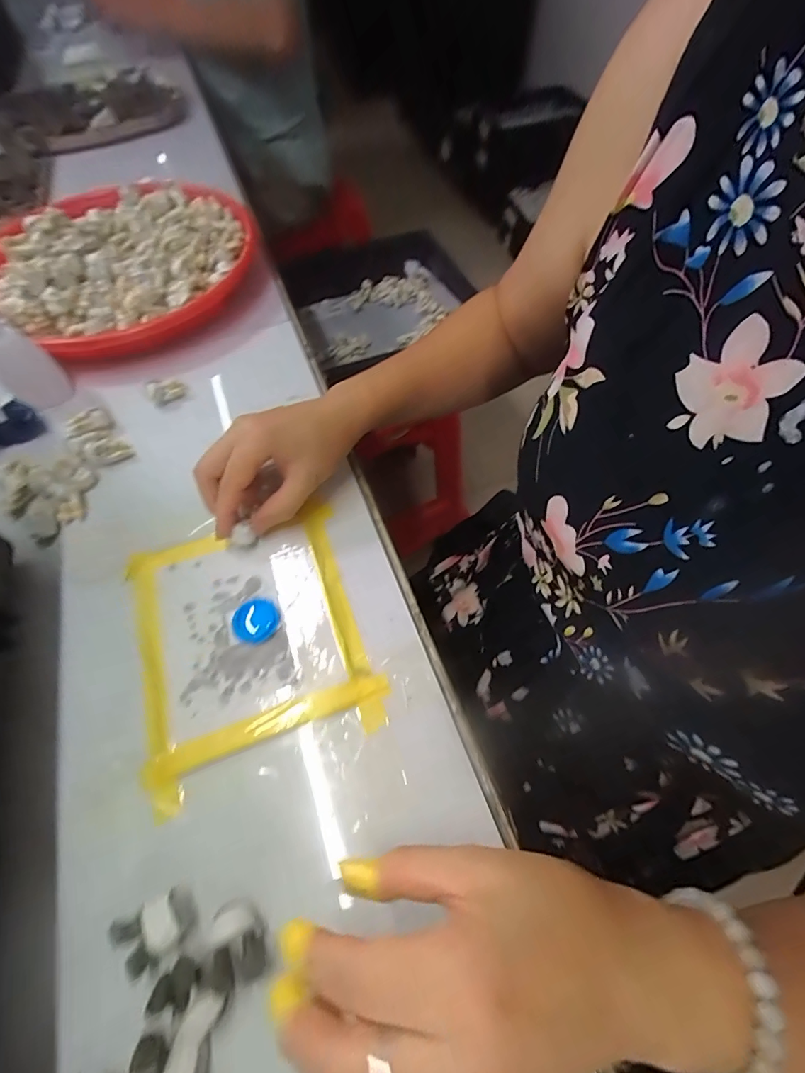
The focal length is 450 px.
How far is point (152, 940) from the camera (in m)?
0.20
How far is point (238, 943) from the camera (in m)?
0.20
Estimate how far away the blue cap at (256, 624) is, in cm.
29.2
